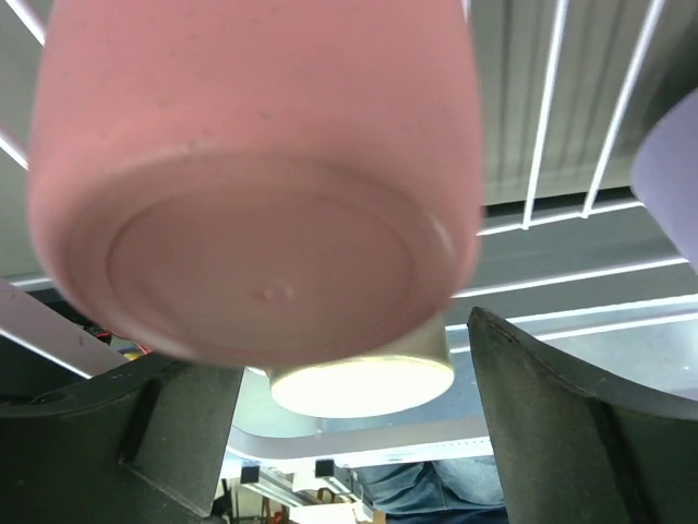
1. For the log: distance between pixel column 673, row 59 and pixel column 557, row 162, in inches?
2.2
2. Give me the direct distance from pixel column 368, row 373 to pixel column 199, row 502. In inches, please.
2.3
3. Judging by depth only, is pixel column 593, row 67 nearer to the viewer than pixel column 368, row 373? Return a boolean.
False
4. Pixel column 593, row 67 to pixel column 510, row 319, how far, in inches?
8.4
5. Are the camera and pixel column 199, row 502 more than 8.7 in apart? Return a boolean.
False
6. Is it the case that pixel column 510, row 319 is closer to the camera than pixel column 187, row 386? Return a boolean.
False
7. At what distance from the camera does pixel column 673, row 59 appear, in inches?
6.4
8. What's the range from the camera to pixel column 557, row 162, in inches?
8.0
